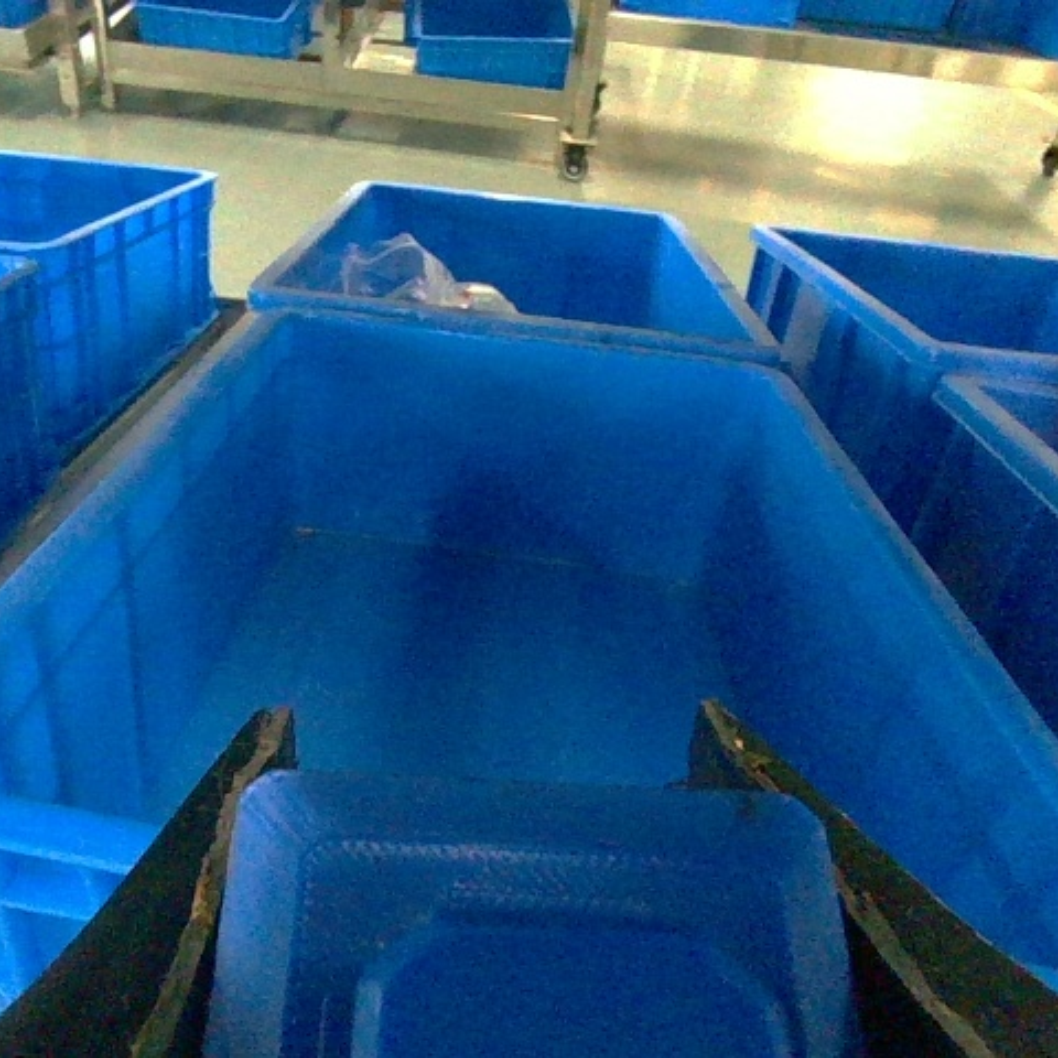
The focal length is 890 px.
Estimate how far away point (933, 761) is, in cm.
29.4
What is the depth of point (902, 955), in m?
0.06
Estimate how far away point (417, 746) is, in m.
0.46
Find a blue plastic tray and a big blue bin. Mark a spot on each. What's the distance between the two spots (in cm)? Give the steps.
Blue plastic tray: at (651, 263), depth: about 93.4 cm
Big blue bin: at (490, 552), depth: about 61.6 cm
Gap across the image: about 36.3 cm
Depth gap = 93.4 - 61.6 = 31.8 cm
Total distance = sqrt(gap across the image^2 + depth gap^2) = sqrt(36.3^2 + 31.8^2) = 48.3 cm
